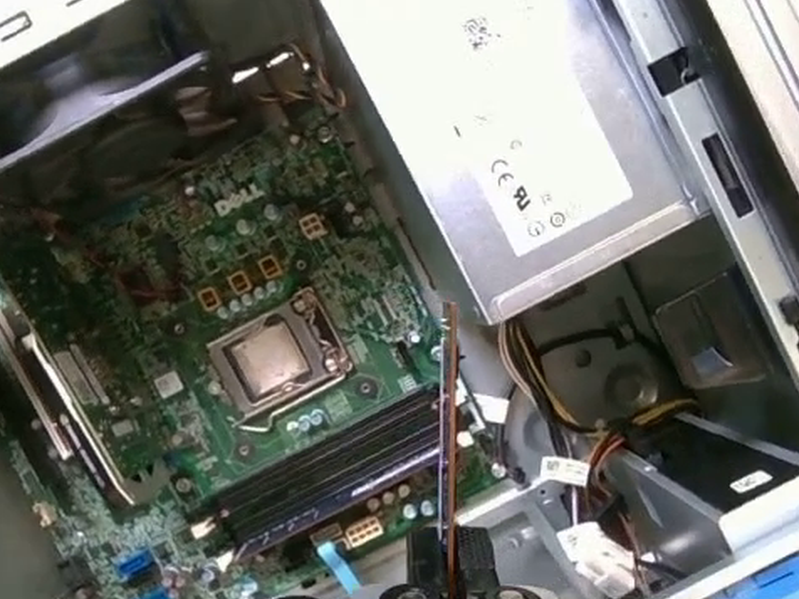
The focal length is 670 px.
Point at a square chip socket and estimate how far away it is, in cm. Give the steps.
Position in the image: (282, 358)
Edges: (225, 392), (333, 329)
Span in the image = √((333 - 225)² + (392 - 329)²) = 125 px
Physical span ≈ 6.8 cm
Depth = focal length × physical span / span in the image = 670 × 6.8 / 125 = 36.4 cm
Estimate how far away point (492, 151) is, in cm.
21.4
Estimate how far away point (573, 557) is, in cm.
25.9
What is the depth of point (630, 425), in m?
0.313
